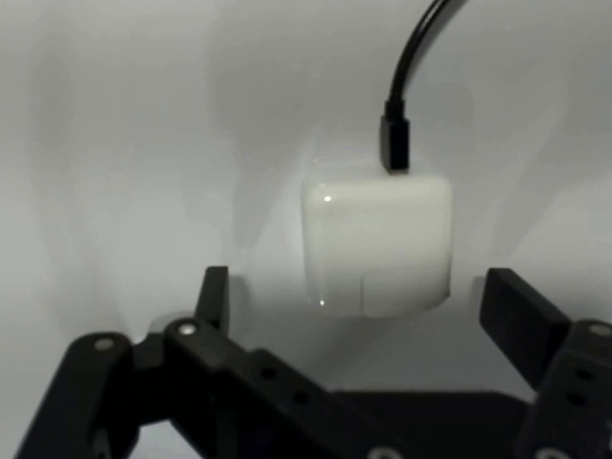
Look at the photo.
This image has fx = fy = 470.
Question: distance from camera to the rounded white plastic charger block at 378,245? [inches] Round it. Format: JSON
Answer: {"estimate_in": 6}

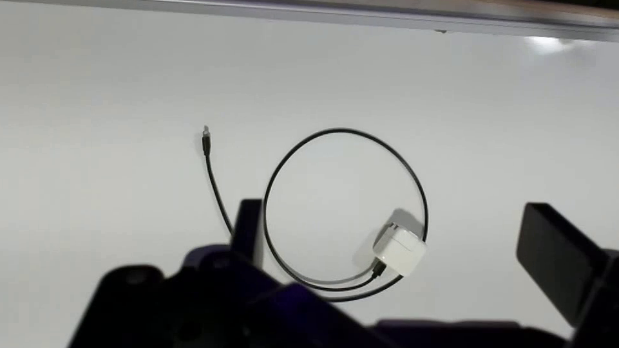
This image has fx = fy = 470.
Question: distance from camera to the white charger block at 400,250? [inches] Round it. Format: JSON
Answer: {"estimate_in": 21}

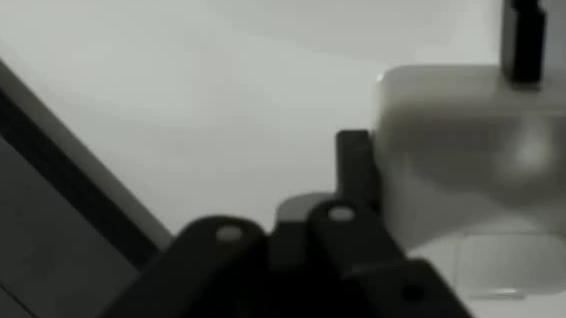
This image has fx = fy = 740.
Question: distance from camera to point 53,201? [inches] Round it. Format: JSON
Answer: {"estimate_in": 11}

